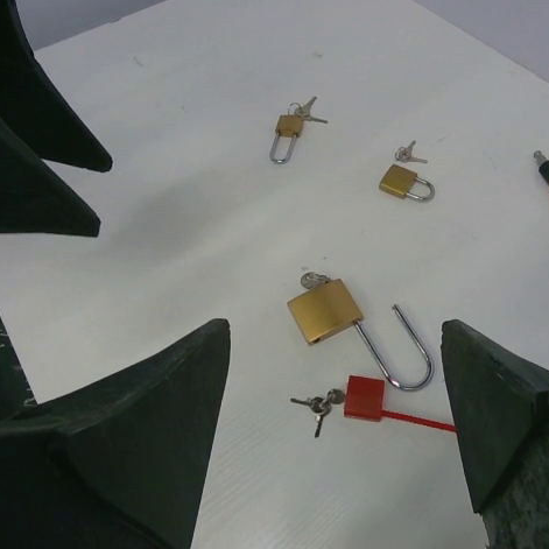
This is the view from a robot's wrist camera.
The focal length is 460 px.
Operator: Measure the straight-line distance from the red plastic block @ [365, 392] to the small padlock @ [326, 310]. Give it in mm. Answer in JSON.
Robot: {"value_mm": 83}
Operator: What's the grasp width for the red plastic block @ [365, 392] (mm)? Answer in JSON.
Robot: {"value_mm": 30}
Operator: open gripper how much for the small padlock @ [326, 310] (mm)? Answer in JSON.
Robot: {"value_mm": 55}
